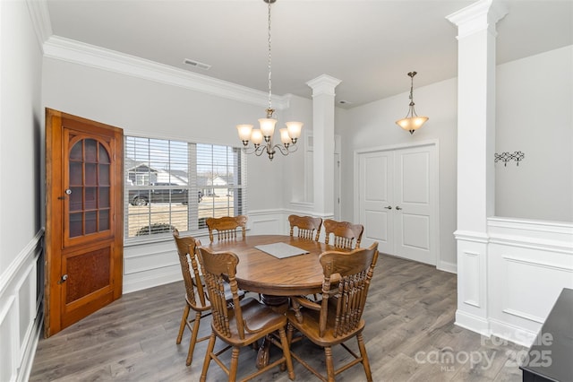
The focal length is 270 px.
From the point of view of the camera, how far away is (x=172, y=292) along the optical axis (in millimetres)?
3459

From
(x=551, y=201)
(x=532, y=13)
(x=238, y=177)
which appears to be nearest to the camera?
(x=532, y=13)

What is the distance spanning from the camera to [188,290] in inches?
83.5

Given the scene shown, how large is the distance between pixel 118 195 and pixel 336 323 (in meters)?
2.87

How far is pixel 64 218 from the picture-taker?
2551 millimetres

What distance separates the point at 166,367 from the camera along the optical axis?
205cm

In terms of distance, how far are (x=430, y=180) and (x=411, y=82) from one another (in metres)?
1.65

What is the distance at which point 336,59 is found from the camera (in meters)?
3.54

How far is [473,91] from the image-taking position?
2541 millimetres

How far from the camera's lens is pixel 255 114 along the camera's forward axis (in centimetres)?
471

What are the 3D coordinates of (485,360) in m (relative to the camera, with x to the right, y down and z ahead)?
(1.57, 1.34, 2.11)

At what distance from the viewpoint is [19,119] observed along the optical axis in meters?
1.90

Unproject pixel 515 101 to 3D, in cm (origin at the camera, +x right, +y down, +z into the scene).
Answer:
(306, -119, 358)

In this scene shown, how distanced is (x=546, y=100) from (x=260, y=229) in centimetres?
435

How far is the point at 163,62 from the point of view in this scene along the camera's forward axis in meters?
3.58

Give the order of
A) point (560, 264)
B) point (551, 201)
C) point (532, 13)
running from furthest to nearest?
point (551, 201) → point (532, 13) → point (560, 264)

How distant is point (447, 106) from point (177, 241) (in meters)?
4.43

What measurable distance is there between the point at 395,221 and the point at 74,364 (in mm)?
4860

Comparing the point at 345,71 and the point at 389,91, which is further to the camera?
the point at 389,91

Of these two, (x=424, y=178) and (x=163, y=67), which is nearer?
(x=163, y=67)

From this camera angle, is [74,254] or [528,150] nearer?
[74,254]

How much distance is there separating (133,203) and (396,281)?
3796mm

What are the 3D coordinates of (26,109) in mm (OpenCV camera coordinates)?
(-2084, -649, 2148)
